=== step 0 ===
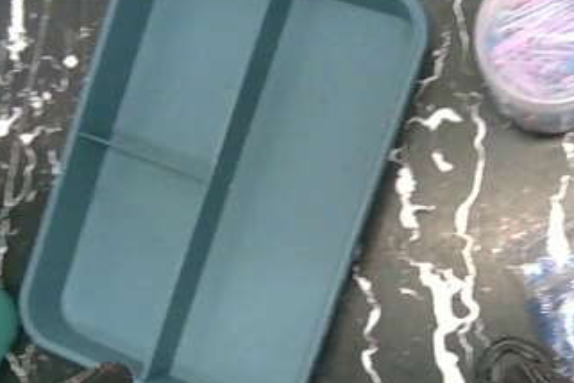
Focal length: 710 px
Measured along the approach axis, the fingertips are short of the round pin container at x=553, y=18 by 167 mm.
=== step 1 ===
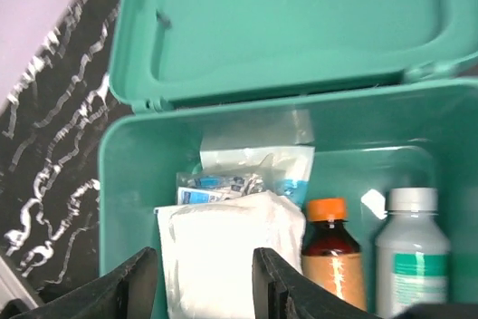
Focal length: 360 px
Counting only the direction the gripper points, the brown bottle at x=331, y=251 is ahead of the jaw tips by 55 mm.
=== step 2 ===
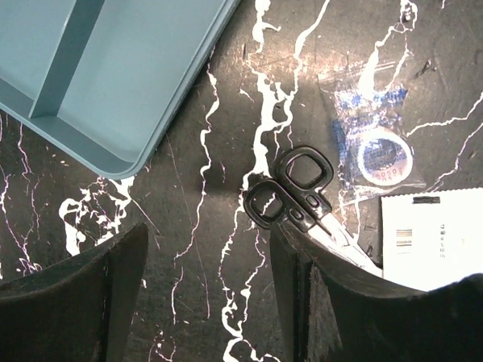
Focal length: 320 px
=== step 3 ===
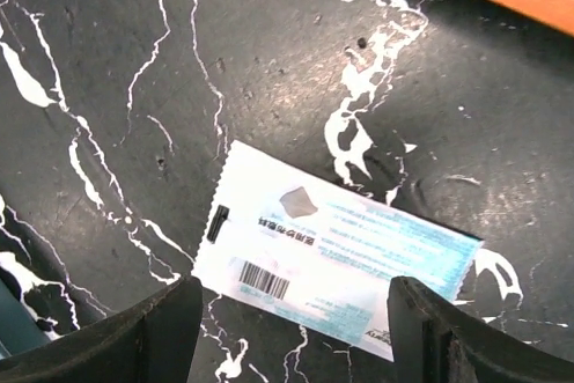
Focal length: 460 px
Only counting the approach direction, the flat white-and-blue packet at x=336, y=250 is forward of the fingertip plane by 24 mm.
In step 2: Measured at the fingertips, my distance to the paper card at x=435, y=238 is 150 mm.
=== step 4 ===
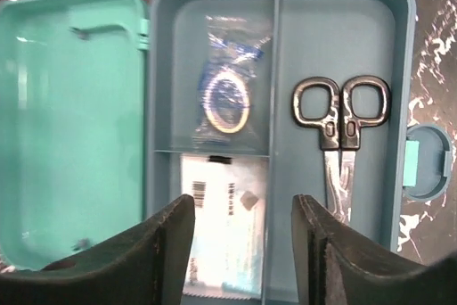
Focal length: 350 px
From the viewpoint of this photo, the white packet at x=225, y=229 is 238 mm away.
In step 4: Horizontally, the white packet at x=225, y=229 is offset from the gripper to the left.
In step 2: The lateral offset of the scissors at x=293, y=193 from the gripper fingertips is 53 mm to the right.
